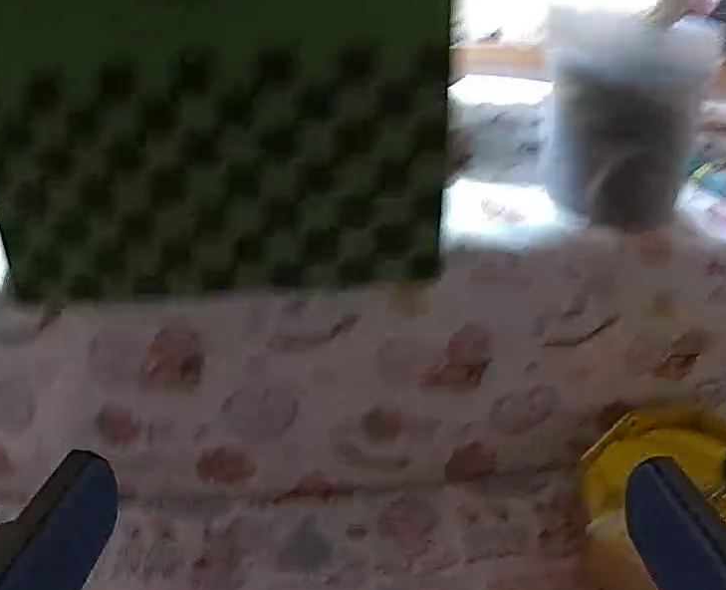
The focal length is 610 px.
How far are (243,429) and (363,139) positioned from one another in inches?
6.33

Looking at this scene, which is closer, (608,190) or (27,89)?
(27,89)

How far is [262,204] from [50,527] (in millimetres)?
149

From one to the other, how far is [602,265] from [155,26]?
0.710ft

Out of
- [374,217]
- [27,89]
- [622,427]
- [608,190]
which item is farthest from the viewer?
[622,427]

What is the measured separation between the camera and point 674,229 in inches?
11.23

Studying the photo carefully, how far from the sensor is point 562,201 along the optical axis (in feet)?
0.982

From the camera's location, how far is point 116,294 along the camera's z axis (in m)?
0.224

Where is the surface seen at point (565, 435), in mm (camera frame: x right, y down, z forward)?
(113, 79, 324)

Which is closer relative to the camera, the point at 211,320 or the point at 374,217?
the point at 374,217

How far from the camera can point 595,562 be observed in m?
0.257

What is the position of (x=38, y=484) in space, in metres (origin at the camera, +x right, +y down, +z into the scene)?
(-0.181, 0.107, 0.296)

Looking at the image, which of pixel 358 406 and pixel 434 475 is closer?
pixel 358 406

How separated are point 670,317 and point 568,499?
0.379 feet

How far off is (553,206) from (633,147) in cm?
5.3

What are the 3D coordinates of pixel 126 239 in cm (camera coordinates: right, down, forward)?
(-8.7, -2.0, 21.3)

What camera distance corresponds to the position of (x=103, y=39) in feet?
0.566

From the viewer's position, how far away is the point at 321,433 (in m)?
0.303

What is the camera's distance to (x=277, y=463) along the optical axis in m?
0.310

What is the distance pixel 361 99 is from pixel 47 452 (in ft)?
0.788

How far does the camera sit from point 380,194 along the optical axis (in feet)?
0.712

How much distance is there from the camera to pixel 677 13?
246mm

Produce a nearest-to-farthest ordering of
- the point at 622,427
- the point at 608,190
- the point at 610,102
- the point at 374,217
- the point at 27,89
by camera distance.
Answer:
the point at 27,89 → the point at 374,217 → the point at 610,102 → the point at 608,190 → the point at 622,427
